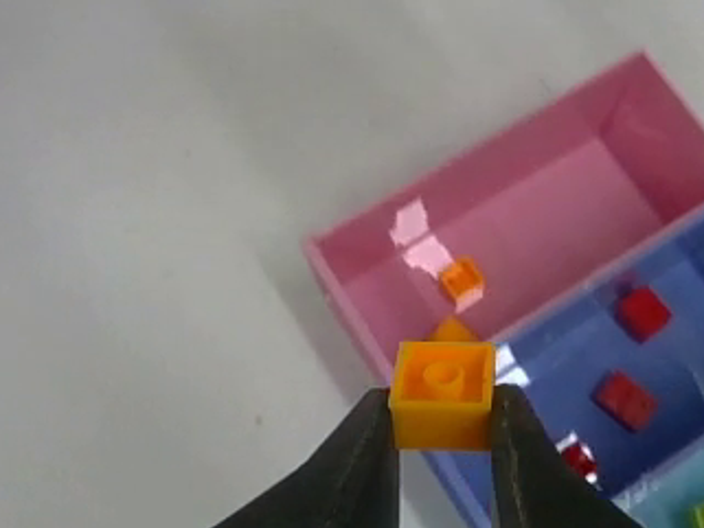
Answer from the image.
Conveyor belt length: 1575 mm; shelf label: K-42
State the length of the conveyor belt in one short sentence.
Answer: The conveyor belt is 1575 mm long.
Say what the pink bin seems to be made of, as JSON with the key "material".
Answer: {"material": "plastic"}
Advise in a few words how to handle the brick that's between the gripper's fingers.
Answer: Grip its sides firmly, keep it level
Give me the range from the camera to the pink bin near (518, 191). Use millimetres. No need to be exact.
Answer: 411 mm.
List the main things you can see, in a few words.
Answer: Gripper, toy bricks, colored bins, pale surface
